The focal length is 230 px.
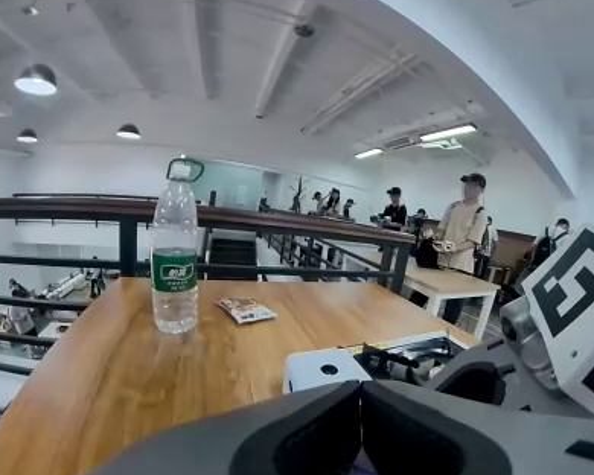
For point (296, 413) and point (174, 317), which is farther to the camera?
point (174, 317)

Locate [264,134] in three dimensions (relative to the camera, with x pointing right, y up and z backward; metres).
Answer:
(-0.848, 2.493, -5.587)

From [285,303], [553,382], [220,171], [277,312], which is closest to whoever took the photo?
[553,382]

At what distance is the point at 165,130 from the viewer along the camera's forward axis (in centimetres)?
494.5

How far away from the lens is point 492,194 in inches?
131.27

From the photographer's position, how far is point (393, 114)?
408.3 centimetres

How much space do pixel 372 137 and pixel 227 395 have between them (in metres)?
5.723

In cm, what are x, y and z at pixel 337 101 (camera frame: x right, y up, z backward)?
(67.1, 266.4, -418.2)

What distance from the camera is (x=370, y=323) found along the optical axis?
1.869ft

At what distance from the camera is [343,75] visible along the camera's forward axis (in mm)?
3534

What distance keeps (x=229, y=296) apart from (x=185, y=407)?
0.409 meters

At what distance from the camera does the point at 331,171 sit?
5900 mm

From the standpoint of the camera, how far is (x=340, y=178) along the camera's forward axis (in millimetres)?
5907

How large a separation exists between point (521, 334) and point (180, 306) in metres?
0.511

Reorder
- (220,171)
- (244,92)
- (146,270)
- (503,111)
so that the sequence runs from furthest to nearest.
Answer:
(220,171) → (244,92) → (503,111) → (146,270)

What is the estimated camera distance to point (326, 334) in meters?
0.503

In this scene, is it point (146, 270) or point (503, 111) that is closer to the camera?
point (146, 270)

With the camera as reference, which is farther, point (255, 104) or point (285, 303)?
point (255, 104)

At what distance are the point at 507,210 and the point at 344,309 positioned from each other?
14.267 feet

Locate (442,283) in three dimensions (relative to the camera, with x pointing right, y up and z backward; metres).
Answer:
(0.867, -0.268, -1.178)

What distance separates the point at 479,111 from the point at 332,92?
264.1 cm

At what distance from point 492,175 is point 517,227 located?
1146mm

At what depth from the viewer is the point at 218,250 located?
5.585 metres
